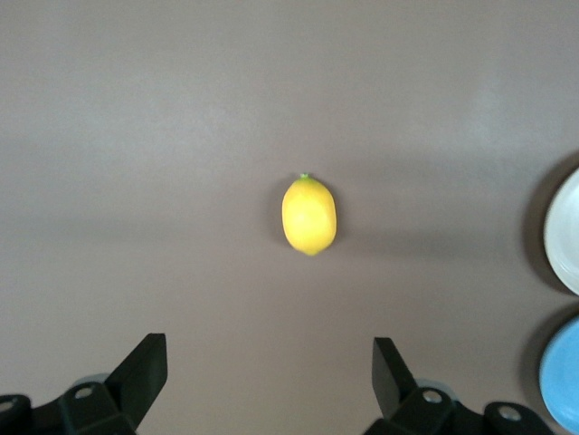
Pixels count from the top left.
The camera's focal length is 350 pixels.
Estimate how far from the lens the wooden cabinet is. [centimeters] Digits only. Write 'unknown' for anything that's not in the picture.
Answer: unknown
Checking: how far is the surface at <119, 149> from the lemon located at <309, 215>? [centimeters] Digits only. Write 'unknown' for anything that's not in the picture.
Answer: 25.0
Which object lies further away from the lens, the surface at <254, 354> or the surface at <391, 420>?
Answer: surface at <254, 354>
